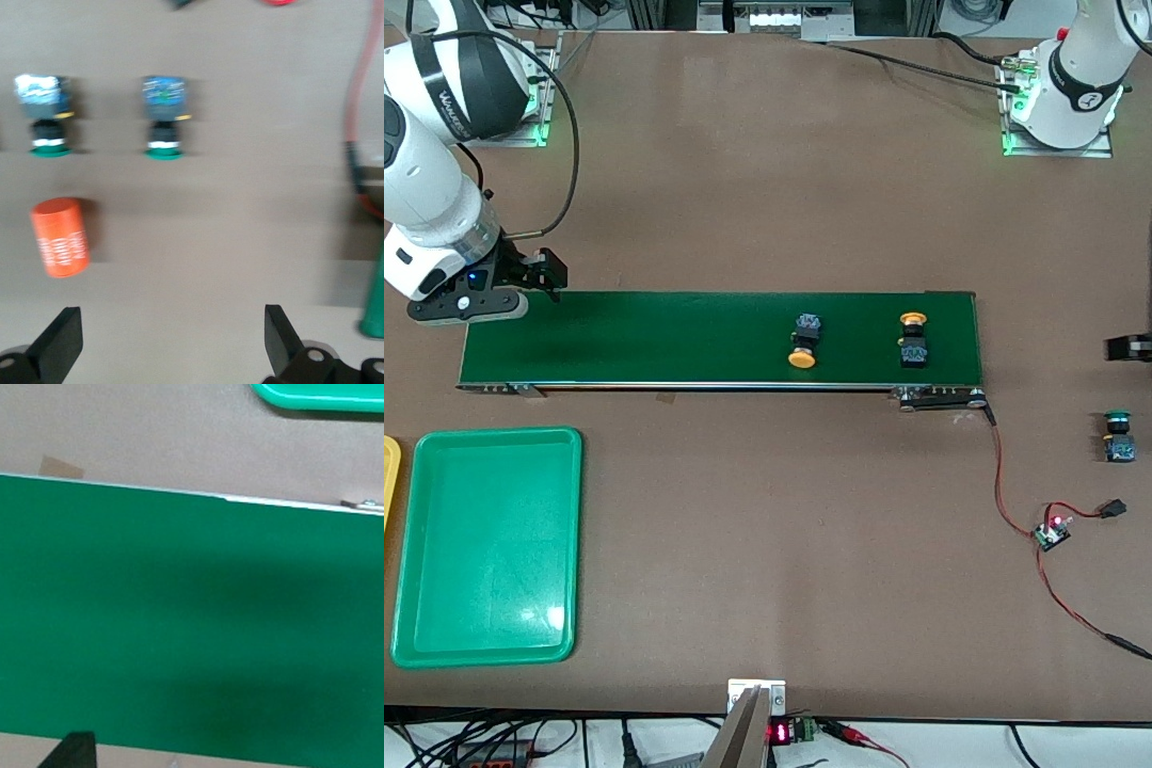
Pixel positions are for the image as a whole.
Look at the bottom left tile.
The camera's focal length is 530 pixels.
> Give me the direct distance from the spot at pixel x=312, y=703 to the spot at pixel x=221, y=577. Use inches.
3.4 in
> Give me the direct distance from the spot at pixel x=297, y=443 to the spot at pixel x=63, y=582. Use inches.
6.5 in
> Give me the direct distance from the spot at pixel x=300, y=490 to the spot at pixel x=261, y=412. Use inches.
2.2 in
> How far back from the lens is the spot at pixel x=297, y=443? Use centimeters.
33.2 cm
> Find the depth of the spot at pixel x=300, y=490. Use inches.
13.3 in
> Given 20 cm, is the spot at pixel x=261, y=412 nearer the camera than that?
no
